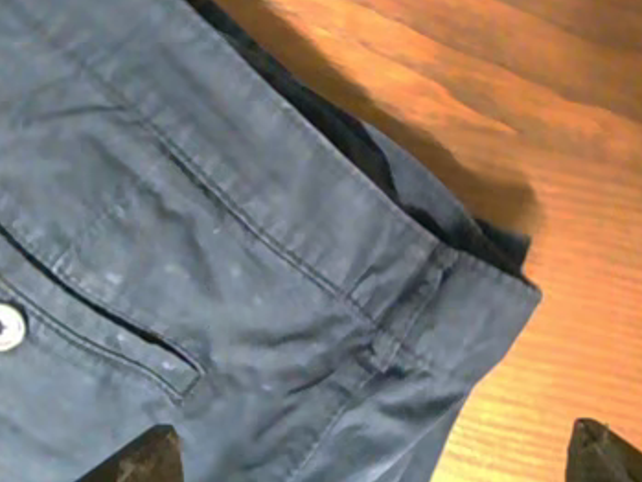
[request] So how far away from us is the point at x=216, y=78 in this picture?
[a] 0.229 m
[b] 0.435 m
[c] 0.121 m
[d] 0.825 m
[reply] a
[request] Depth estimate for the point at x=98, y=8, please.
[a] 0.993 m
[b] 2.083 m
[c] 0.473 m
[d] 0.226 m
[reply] d
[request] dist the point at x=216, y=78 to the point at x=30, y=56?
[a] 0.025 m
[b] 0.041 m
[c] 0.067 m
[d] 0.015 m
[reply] c
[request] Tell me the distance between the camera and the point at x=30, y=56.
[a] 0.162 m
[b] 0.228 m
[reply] b
